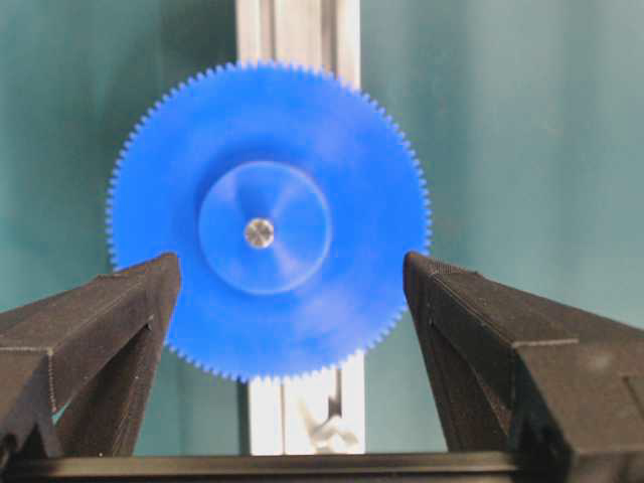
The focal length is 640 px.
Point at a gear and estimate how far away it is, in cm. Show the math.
Pixel: (267, 173)
Opposite edges: (180, 86), (360, 348)
Apparent size = sqrt((360 - 180)**2 + (348 - 86)**2) = 318 px
True size ~ 14.6 cm
Depth = focal length * true size / apparent size = 640 * 14.6 / 318 = 29.4 cm
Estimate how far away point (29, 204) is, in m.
0.348
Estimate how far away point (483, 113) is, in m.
0.331
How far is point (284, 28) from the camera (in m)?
0.313
